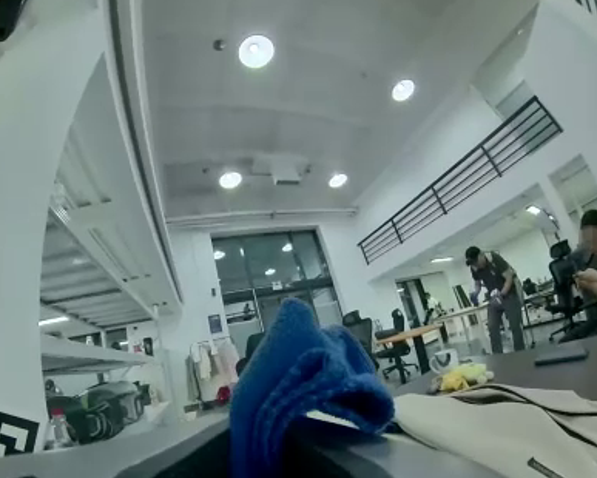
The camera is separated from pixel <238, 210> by 22.4 feet.
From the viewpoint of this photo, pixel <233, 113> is 16.1 feet away.
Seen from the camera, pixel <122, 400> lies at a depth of 2.9 feet.
